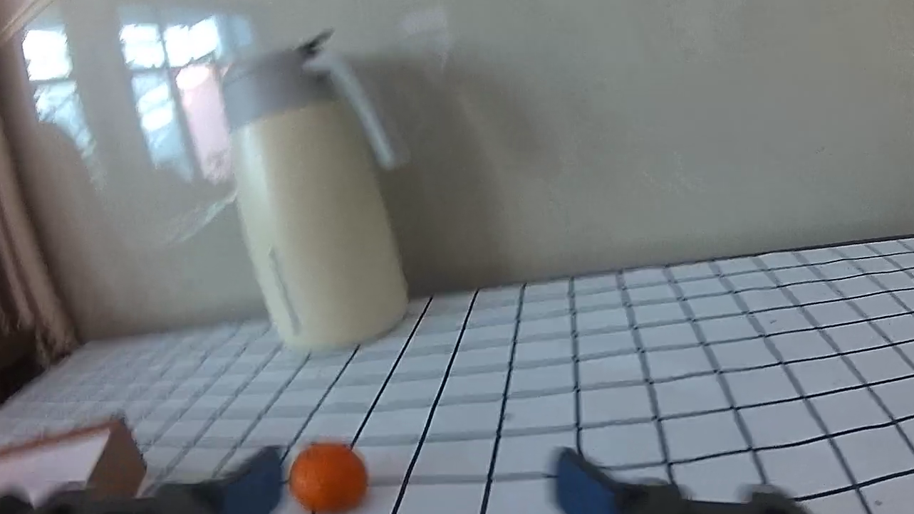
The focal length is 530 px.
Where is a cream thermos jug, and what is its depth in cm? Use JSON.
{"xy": [304, 120], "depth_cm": 40.6}
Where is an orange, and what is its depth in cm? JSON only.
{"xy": [328, 474], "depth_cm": 26.2}
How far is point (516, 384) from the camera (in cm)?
35.4
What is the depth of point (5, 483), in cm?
33.1
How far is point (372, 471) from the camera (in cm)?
30.3
